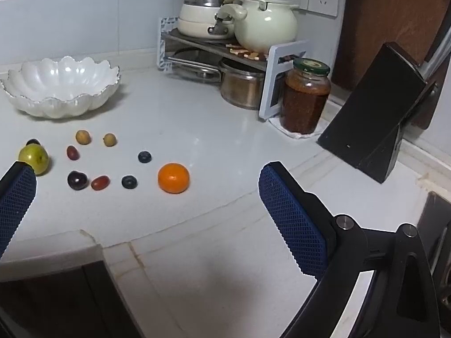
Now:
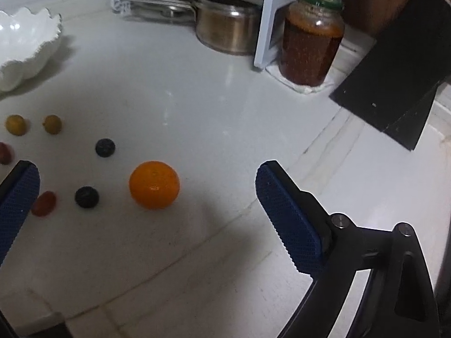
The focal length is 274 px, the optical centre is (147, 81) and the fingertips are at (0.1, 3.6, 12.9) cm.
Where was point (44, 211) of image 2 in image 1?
[100, 187]
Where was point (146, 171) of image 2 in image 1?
[168, 168]
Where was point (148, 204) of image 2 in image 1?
[169, 188]
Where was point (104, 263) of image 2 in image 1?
[135, 218]
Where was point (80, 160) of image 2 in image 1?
[127, 161]
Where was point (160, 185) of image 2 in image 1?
[176, 176]
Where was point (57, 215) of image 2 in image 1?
[108, 190]
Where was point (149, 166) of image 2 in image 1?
[170, 165]
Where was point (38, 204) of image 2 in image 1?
[96, 182]
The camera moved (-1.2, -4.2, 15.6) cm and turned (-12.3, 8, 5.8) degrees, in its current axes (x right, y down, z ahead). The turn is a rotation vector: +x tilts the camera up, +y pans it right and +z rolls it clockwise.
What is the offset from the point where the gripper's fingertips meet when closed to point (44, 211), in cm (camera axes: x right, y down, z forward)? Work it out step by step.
Same point in image 1: (100, 187)
Lens distortion: too large to triangulate
Depth by eye ≈ 21.7 cm
Right of the camera ≈ -9.5 cm
Down from the camera ≈ 11.9 cm
Offset = (right, down, depth) − fingertips = (-9.5, 11.9, 21.7) − (0.1, 3.6, 12.9) = (-9.6, 8.3, 8.8) cm
Would the fingertips close on that exact spot? no
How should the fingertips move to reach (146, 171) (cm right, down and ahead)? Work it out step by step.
Same point in image 1: (168, 168)
Lens distortion: small
Corrected for the turn = (168, 168) rotated by (12.3, -8, -5.8) degrees = (135, 106)
Disparity in y = 106 − 171 = -65 px
Pixels from centre = 106 − 81 = 25 px
Depth = (focal length × move down − pixels from centre × move ahead) ÷ disparity = (274 × (-4.2) − 25 × 15.6) ÷ (-65) = (-1150.8 − 390) ÷ (-65) = -1540.8 ÷ (-65) = 23.7 cm
Right of the camera ≈ -0.1 cm
Down from the camera ≈ 8.1 cm
Offset = (right, down, depth) − fingertips = (-0.1, 8.1, 23.7) − (0.1, 3.6, 12.9) = (-0.2, 4.5, 10.8) cm
Would the fingertips close on that exact spot? no
